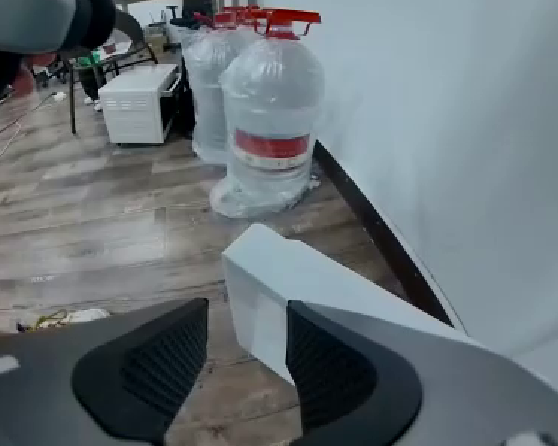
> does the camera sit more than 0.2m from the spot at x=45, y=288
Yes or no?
yes
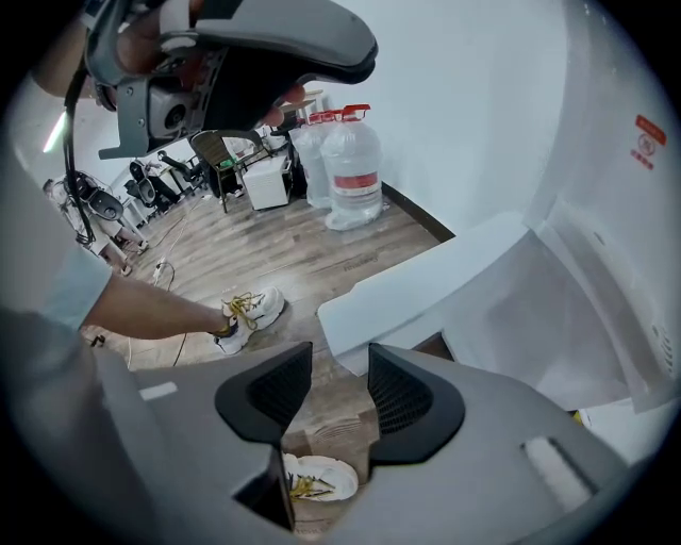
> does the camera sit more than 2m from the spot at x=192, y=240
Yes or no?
no
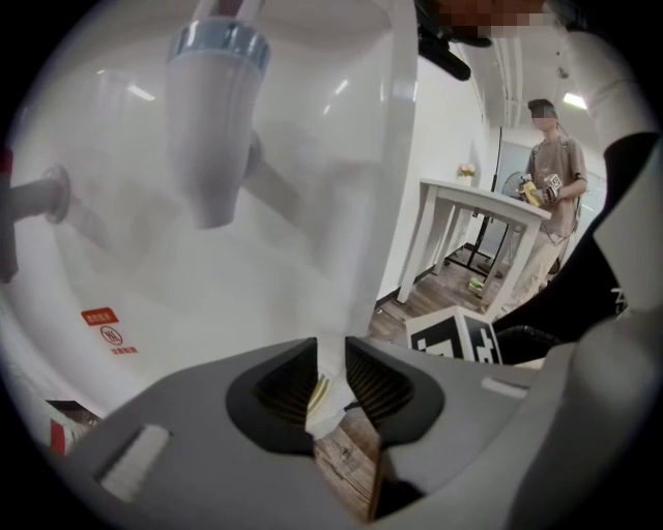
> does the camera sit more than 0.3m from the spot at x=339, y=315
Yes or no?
no
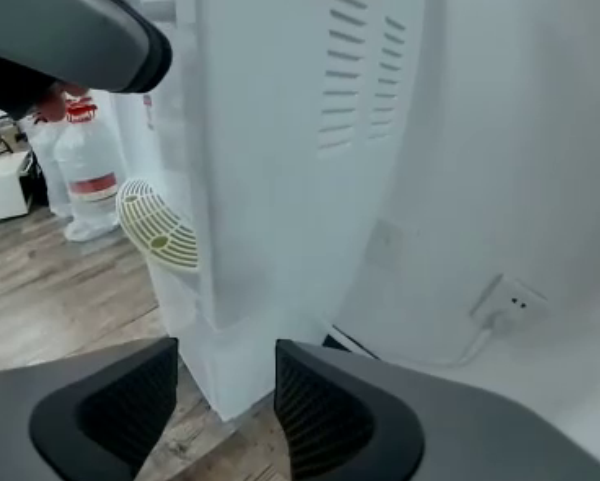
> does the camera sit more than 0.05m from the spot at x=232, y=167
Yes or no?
yes
